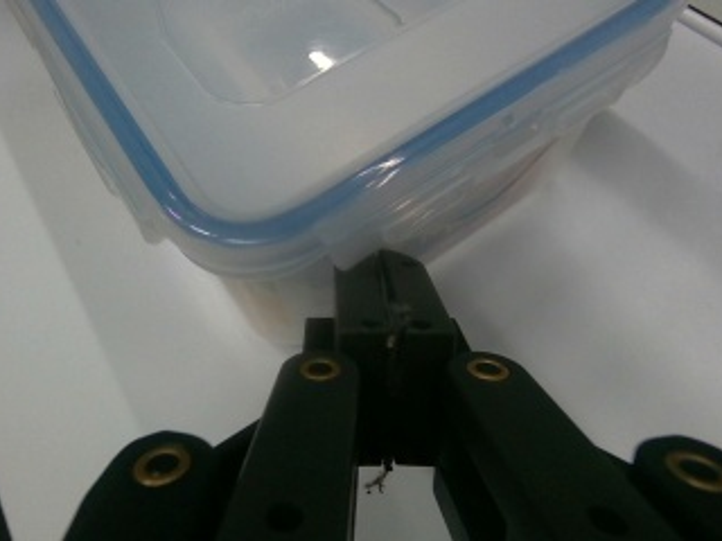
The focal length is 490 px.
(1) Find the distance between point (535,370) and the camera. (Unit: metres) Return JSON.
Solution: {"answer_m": 0.135}
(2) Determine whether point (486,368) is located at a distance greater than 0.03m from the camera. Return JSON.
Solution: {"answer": true}
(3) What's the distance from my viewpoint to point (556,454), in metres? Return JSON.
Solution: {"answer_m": 0.054}
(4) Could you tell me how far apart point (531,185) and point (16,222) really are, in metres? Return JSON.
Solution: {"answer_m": 0.170}
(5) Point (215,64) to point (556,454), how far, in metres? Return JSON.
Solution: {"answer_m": 0.186}
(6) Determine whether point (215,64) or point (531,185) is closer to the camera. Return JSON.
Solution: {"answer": "point (531,185)"}
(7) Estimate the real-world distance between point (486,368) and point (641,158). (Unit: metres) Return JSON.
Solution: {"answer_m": 0.131}
